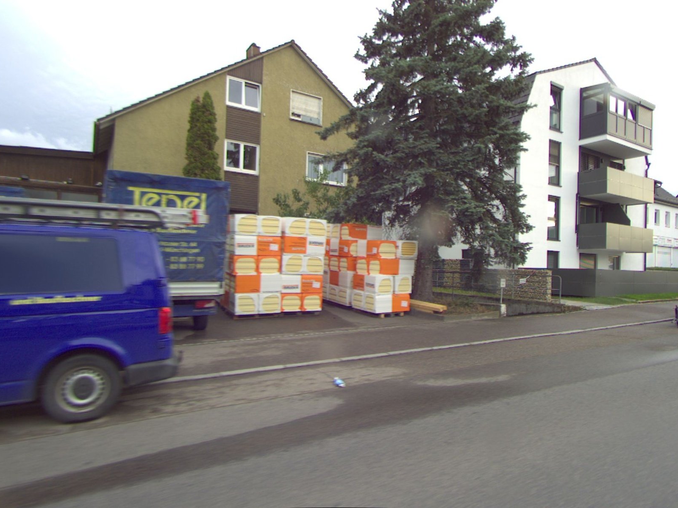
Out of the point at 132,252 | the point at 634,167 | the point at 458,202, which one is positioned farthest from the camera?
the point at 634,167

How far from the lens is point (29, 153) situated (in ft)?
59.6

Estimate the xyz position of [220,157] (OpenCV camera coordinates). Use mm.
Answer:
(-4926, -3837, 17376)

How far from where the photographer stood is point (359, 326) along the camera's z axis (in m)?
9.43

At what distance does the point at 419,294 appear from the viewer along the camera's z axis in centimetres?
1291

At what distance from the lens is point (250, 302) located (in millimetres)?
10558

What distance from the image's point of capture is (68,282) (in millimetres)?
4101

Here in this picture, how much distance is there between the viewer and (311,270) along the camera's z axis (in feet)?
37.4

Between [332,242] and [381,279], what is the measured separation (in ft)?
8.39

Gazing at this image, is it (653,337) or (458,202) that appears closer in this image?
(653,337)

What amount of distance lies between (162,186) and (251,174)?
10834 millimetres

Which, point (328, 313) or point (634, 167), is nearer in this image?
point (328, 313)

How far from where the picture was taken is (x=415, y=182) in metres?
10.7

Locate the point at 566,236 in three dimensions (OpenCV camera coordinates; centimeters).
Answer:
(1244, -90, 2275)

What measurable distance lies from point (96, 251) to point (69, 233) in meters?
0.28

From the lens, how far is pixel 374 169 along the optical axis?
13304mm

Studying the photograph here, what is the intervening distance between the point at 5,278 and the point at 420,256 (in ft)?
31.4

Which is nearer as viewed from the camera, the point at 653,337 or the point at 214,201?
the point at 214,201

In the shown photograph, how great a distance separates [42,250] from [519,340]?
8027 millimetres

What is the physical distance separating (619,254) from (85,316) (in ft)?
96.3

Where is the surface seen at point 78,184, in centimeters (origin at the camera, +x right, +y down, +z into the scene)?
(-1179, -300, 1896)

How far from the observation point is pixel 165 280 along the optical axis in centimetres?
466

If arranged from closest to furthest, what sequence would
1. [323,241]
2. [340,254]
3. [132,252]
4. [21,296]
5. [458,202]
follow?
[21,296], [132,252], [458,202], [323,241], [340,254]
